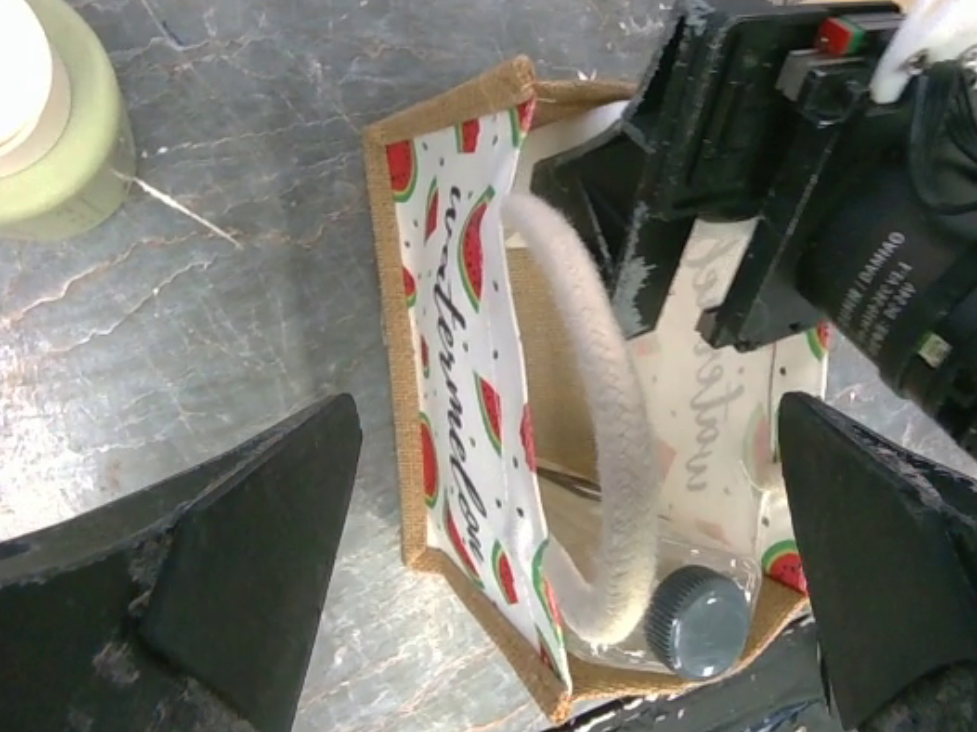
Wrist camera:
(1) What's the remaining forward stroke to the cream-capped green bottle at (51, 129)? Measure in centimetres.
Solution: Around 6.7 cm forward.
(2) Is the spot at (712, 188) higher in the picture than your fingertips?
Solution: Yes.
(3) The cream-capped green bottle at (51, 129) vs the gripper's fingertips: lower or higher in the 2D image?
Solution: In the 2D image, the cream-capped green bottle at (51, 129) appears higher than the gripper's fingertips.
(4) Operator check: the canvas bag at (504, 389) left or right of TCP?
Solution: Left!
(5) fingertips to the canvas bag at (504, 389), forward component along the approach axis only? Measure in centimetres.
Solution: 5.5 cm forward.
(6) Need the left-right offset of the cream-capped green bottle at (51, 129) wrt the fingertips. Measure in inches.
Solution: Probably 4.9 in to the left.
